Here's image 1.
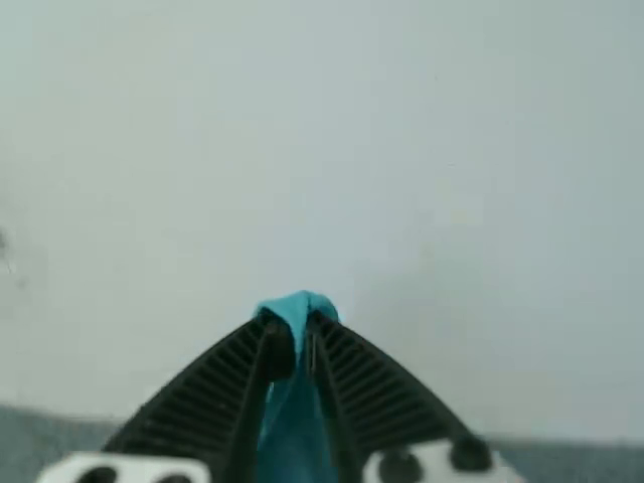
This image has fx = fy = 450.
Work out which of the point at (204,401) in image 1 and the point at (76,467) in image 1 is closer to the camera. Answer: The point at (76,467) in image 1
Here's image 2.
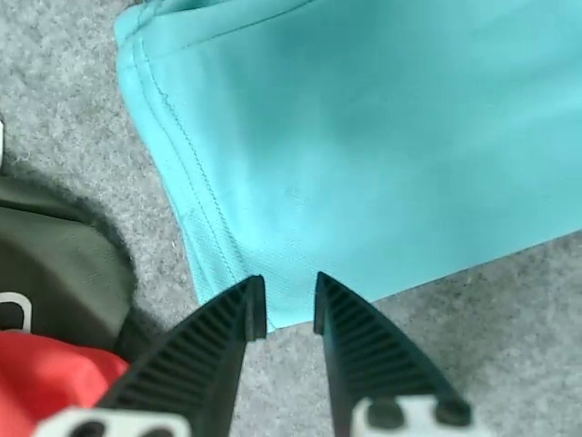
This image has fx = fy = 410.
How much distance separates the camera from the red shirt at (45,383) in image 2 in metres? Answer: 0.170 m
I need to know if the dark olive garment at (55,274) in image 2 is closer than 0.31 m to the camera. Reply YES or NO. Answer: YES
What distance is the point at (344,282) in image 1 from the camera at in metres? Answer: 0.387 m
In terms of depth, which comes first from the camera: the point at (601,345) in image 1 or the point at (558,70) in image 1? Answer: The point at (558,70) in image 1
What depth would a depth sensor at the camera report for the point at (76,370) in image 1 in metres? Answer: 0.466 m
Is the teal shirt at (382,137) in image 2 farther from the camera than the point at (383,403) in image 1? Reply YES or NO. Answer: YES
